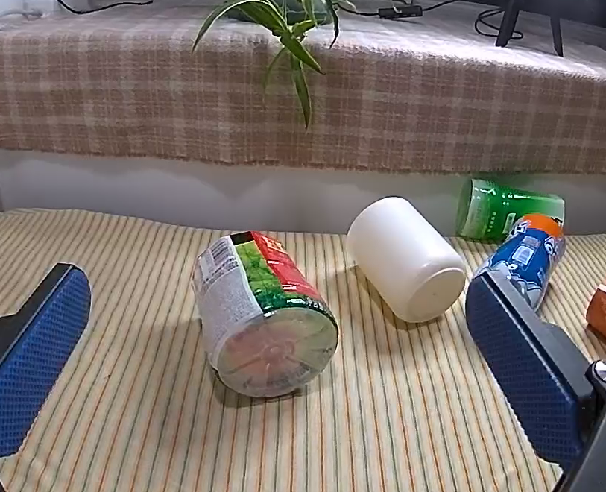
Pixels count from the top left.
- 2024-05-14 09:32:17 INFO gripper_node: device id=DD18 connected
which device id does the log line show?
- DD18
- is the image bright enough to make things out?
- Yes, it's well lit
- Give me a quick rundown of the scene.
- Several containers are lying on their sides on a striped cloth, between the two blue-padded gripper fingers. Behind them is a raised surface covered with a plaid cloth, with plant leaves hanging over its edge and some cables on top.
- At what distance from the camera does the green bottle at [506, 212] appear? Roughly is fine.
- It's roughly 18 inches from the lens.
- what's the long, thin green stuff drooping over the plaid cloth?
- Leaves of a plant
- I want to know how far the blue bottle at [525, 260] is from the camera. Roughly is fine.
- Looks like 14 inches.
